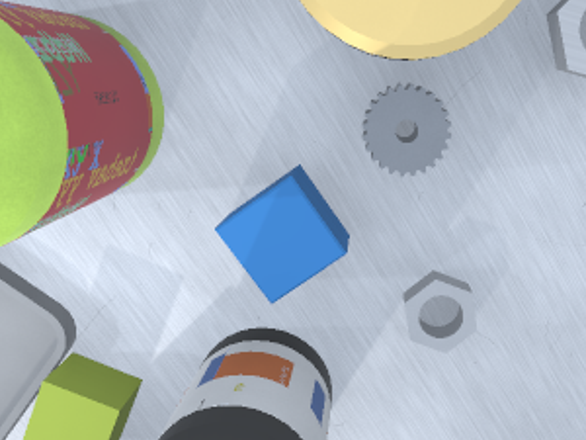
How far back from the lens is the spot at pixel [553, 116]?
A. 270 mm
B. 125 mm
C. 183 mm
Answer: A
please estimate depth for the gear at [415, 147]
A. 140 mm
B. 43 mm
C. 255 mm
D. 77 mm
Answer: C
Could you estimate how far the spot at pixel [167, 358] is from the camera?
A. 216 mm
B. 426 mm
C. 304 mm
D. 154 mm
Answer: C
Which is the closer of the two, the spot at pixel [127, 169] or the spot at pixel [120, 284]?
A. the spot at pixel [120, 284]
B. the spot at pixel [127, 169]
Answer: B
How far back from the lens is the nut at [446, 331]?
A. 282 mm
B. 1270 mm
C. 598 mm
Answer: A
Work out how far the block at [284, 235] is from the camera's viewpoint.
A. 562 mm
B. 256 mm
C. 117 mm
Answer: B
